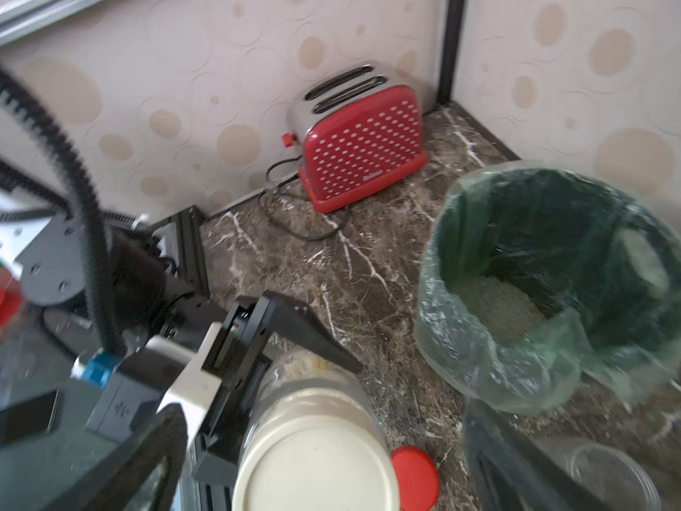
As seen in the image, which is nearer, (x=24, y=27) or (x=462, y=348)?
(x=462, y=348)

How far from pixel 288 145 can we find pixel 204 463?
520 mm

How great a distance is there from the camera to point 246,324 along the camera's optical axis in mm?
199

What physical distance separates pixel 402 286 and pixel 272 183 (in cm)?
40.8

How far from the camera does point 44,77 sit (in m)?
0.44

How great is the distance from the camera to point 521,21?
0.54 meters

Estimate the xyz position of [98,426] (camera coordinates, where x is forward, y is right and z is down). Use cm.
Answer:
(11.8, -10.6, 7.0)

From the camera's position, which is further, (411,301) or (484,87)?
(484,87)

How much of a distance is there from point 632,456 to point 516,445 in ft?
1.61

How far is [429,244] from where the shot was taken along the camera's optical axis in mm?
292

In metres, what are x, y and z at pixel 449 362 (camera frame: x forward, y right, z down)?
(0.268, 0.098, 0.091)

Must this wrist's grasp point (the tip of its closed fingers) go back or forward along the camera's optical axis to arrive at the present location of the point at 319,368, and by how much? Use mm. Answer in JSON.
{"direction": "forward", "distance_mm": 97}

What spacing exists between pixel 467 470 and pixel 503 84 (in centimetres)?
67.7

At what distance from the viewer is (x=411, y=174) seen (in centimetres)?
66.6

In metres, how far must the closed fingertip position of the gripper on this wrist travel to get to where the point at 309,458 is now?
0.06

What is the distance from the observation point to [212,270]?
0.63 metres

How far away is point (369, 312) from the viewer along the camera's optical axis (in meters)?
0.53

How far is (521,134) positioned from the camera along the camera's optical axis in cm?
64.1

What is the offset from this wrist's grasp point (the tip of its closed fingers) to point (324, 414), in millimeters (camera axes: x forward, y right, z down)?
(45, -3, 23)

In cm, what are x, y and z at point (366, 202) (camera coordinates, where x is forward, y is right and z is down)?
(65.0, 5.7, -11.2)

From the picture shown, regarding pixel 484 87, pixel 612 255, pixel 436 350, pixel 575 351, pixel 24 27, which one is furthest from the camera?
pixel 484 87

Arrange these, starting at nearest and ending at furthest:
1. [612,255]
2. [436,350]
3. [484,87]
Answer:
[436,350], [612,255], [484,87]

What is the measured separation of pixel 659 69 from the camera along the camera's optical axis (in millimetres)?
402

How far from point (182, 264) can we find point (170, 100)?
32.4 centimetres

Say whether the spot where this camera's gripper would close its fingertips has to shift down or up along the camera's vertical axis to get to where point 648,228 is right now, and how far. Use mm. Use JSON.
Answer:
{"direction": "up", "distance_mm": 72}

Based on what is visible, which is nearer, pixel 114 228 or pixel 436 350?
pixel 114 228

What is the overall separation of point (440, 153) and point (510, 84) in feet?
0.57
